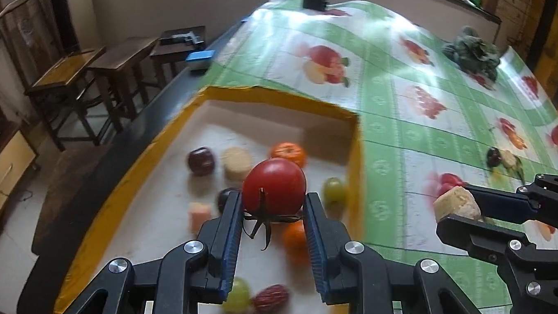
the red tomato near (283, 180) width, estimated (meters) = 0.03
